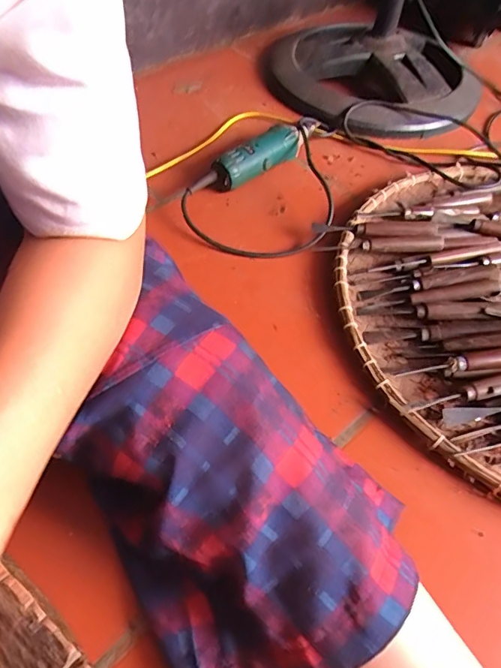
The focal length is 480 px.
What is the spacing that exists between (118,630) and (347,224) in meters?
0.523

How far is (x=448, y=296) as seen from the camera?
1.869ft

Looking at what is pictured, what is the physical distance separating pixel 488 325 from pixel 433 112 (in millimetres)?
437

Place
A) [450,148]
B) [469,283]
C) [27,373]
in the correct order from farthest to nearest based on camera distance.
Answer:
1. [450,148]
2. [469,283]
3. [27,373]

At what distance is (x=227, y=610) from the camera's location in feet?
1.138

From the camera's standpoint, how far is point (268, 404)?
31.1cm

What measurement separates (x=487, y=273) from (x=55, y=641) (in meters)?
0.560

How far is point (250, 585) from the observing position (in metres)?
0.305

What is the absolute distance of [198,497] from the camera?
0.299 metres

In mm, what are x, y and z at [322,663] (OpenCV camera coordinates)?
(46, 210, 304)

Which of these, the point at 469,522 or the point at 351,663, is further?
the point at 469,522

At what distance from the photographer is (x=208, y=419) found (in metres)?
0.303

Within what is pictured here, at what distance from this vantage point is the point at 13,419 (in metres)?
0.225

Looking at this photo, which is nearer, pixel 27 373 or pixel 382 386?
pixel 27 373

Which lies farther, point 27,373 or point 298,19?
point 298,19

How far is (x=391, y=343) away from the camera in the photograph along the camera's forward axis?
1.786 feet

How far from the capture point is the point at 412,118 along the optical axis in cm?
79.9

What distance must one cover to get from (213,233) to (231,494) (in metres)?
0.407

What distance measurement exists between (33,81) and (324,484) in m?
0.274

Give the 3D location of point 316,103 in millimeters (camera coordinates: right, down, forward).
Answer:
(113, -398, 822)

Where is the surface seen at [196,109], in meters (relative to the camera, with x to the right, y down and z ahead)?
(-0.098, -0.404, 0.859)

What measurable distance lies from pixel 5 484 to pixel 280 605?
0.191m

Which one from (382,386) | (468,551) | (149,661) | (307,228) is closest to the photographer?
(149,661)
